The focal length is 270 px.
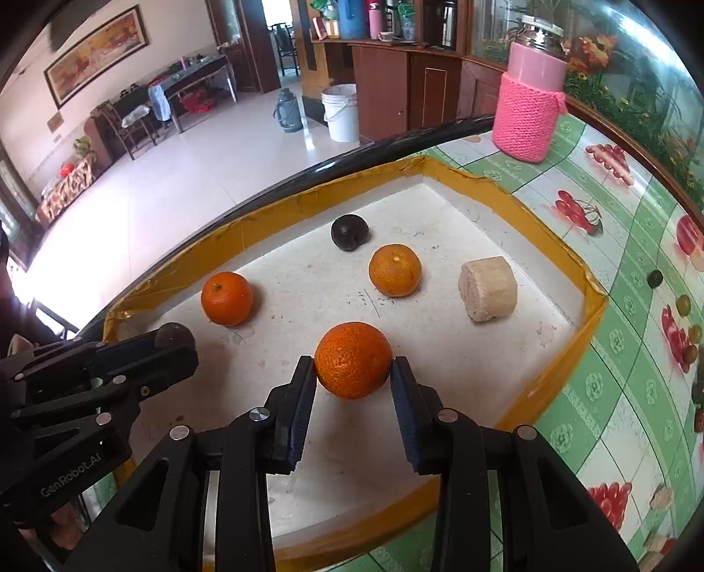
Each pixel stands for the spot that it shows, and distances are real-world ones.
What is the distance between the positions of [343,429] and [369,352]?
53mm

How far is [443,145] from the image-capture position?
256mm

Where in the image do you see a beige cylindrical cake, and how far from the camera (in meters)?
(487, 288), 0.131 meters

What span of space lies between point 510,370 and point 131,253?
196.0 centimetres

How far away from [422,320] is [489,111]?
4.043ft

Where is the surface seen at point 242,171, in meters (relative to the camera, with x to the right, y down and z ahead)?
(-0.714, -0.811, 1.573)

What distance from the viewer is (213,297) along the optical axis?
0.491 ft

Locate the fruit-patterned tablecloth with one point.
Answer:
(616, 352)

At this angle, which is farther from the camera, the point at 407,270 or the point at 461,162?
the point at 461,162

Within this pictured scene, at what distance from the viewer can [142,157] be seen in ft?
7.241

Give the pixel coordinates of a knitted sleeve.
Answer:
[530, 92]

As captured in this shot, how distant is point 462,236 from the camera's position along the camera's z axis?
0.189m

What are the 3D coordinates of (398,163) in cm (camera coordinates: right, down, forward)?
(3.9, -10.4, 19.8)

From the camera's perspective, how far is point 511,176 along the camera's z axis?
231mm

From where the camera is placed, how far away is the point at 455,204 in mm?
202

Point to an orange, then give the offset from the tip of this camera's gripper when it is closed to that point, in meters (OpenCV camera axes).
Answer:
(353, 359), offset (0.000, -0.010, -0.022)

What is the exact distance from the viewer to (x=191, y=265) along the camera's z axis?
16.6 centimetres

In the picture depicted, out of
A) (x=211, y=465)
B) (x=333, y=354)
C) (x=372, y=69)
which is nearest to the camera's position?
(x=211, y=465)

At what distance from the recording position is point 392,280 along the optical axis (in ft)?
0.498

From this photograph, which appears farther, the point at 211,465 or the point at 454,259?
the point at 454,259

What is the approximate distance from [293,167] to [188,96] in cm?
284.6
